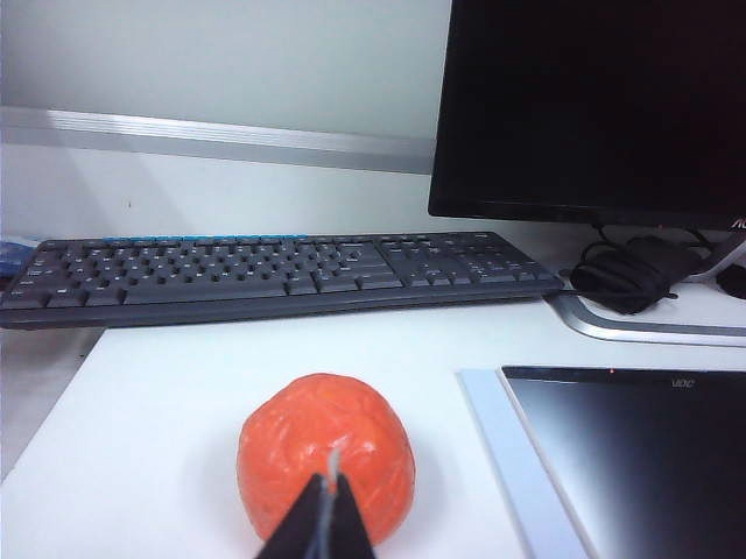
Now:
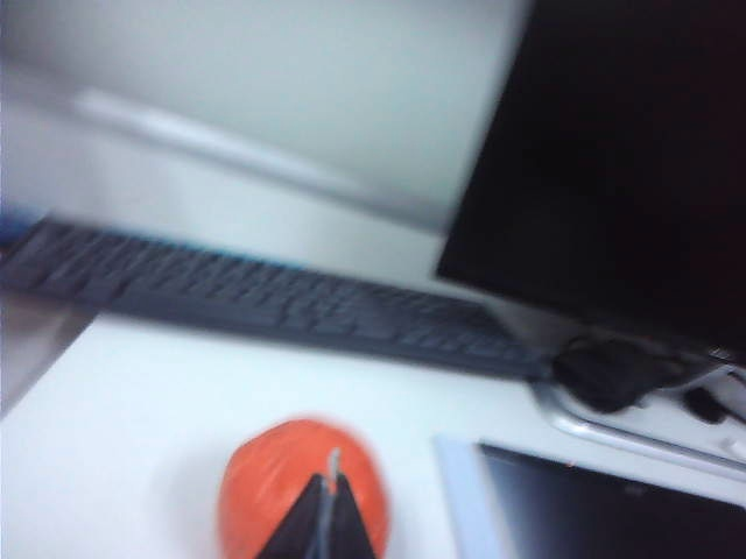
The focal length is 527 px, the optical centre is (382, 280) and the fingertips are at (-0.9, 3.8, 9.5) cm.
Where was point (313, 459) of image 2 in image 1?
[320, 413]
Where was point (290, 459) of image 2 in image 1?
[297, 415]
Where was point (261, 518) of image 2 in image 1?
[277, 477]
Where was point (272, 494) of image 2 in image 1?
[283, 452]
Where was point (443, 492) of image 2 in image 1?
[475, 421]
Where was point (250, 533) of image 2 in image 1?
[267, 496]
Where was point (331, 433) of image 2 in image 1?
[337, 384]
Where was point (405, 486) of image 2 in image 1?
[433, 422]
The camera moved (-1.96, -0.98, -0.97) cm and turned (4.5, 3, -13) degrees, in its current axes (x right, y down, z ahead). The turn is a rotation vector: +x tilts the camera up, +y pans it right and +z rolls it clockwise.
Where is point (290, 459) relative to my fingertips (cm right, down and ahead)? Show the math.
In image 1: (297, 415)
Lens distortion: small
Corrected for the turn = (297, 415) rotated by (-4.5, -3, 13) degrees = (232, 435)
Parallax in x = 232 - 290 = -58 px
Pixels from centre = 232 - 382 = -150 px
Depth = (focal length · move right - pixels from centre · move ahead) / parallax = (527 · (-1.96) - (-150) · (-0.97)) / (-58) = (-1032.92 - 145.5) / (-58) = -1178.42 / (-58) = 20.3 cm
Right of the camera = (x - centre x) · depth / focal length = (290 - 382) · 20.3 / 527 = -3.5 cm
Down from the camera = (y - centre y) · depth / focal length = (459 - 280) · 20.3 / 527 = 6.9 cm
Offset = (right, down, depth) - fingertips = (-3.5, 6.9, 20.3) - (-0.9, 3.8, 9.5) = (-2.6, 3.1, 10.8) cm
If I closed now, would that point be between the fingertips? no
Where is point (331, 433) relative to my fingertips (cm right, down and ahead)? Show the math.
In image 1: (337, 384)
Lens distortion: small
Corrected for the turn = (337, 384) rotated by (-4.5, -3, 13) degrees = (281, 412)
Parallax in x = 281 - 331 = -50 px
Pixels from centre = 281 - 382 = -101 px
Depth = (focal length · move right - pixels from centre · move ahead) / parallax = (527 · (-1.96) - (-101) · (-0.97)) / (-50) = (-1032.92 - 97.97) / (-50) = -1130.89 / (-50) = 22.6 cm
Right of the camera = (x - centre x) · depth / focal length = (331 - 382) · 22.6 / 527 = -2.2 cm
Down from the camera = (y - centre y) · depth / focal length = (433 - 280) · 22.6 / 527 = 6.6 cm
Offset = (right, down, depth) - fingertips = (-2.2, 6.6, 22.6) - (-0.9, 3.8, 9.5) = (-1.3, 2.8, 13.1) cm
If I closed now, would that point be between the fingertips? no
